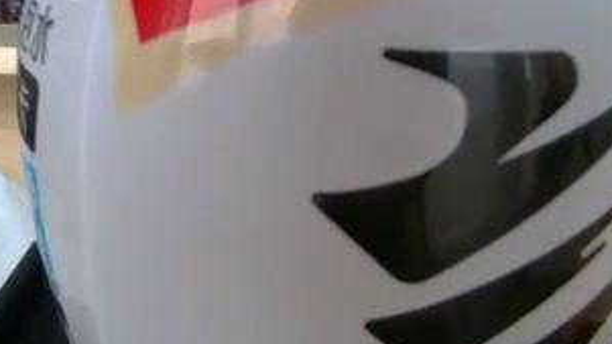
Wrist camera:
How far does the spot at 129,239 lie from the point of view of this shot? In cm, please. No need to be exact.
approx. 6 cm

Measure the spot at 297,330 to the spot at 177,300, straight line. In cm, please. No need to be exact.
approx. 1 cm

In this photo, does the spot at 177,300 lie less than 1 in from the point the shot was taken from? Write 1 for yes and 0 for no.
0

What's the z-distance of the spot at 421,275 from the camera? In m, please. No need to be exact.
approx. 0.06 m

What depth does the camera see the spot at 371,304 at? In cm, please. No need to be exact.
approx. 6 cm

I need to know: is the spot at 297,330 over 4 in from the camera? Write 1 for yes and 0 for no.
0

